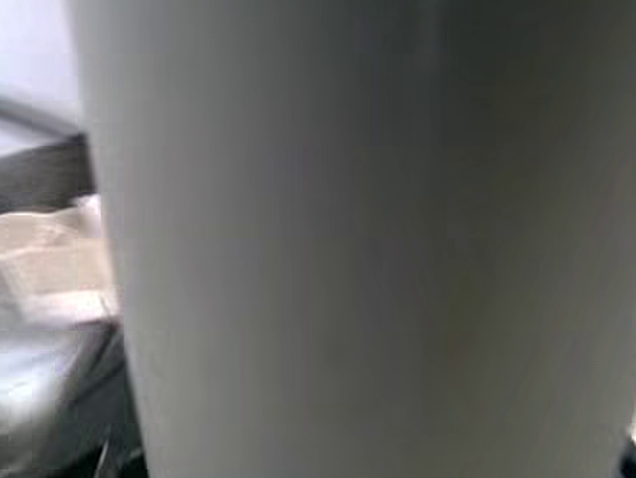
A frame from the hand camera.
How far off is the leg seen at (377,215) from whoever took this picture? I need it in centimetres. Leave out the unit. 4
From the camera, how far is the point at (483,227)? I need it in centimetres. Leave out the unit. 4
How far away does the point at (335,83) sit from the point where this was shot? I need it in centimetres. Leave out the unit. 4
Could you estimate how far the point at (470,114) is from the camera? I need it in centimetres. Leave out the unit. 4
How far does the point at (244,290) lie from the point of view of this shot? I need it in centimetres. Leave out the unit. 5
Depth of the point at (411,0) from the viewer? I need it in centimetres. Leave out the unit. 4
